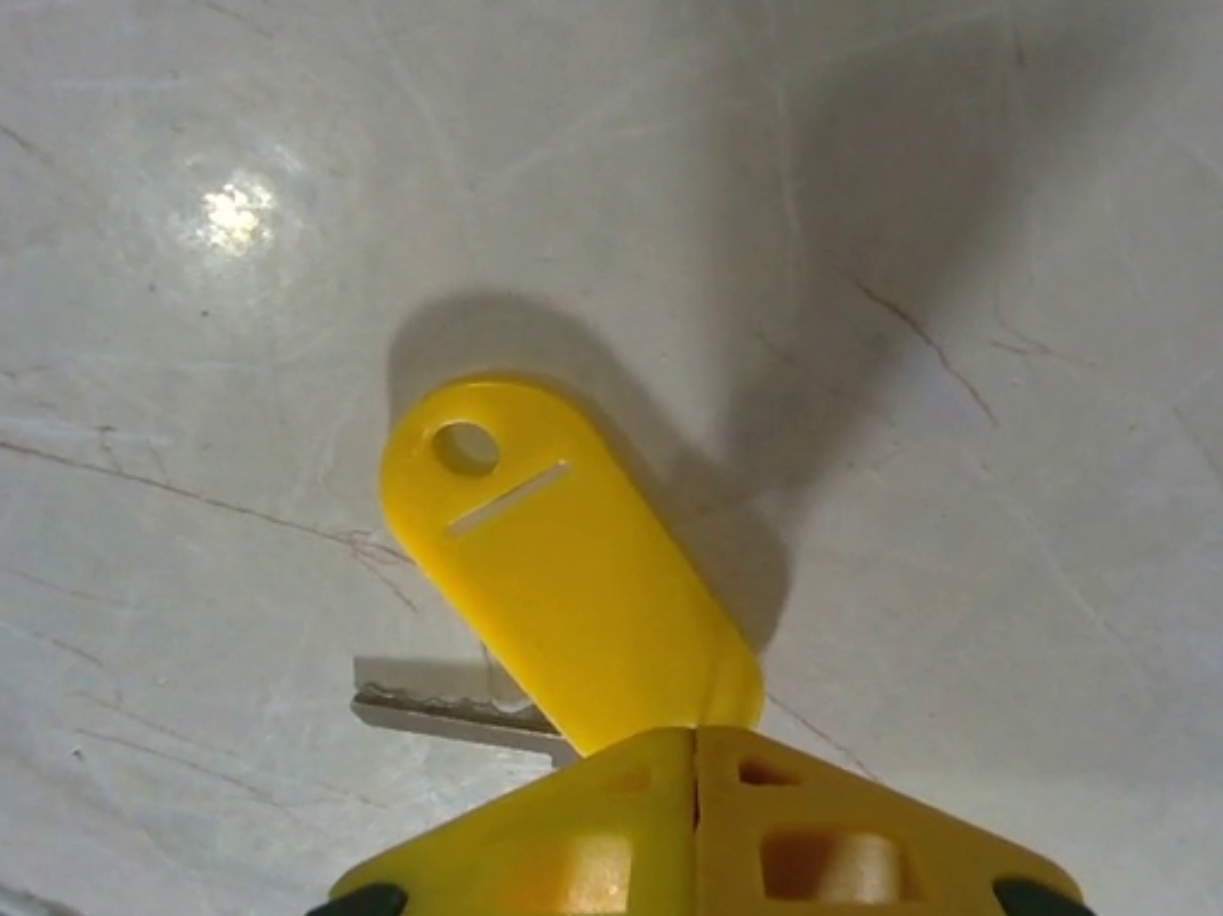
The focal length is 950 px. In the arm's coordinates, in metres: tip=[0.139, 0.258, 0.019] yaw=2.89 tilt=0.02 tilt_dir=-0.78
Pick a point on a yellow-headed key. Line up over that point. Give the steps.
Yellow-headed key: pixel (559, 569)
Where the gripper would land: (695, 711)
Offset right in the picture: about -0.012 m
Offset up in the picture: about 0.022 m
Picture right, in the arm's axes = (cos(yaw), sin(yaw)) = (cos(2.89), sin(2.89)) = (-0.969, 0.249)
Picture up, in the arm's axes = (-sin(yaw), cos(yaw)) = (-0.249, -0.969)
Move = offset right * picture right + offset up * picture up = -0.012 * (-0.969, 0.249) + 0.022 * (-0.249, -0.969) = (0.006, -0.024) m
New position = tip + move = (0.139, 0.258) + (0.006, -0.024) = (0.145, 0.234) m
Length of the move = sqrt(0.006^2 + (-0.024)^2) = 0.025 m
Lined up to begin with (within 0.02 m)? 0.025 >= 0.02, so no
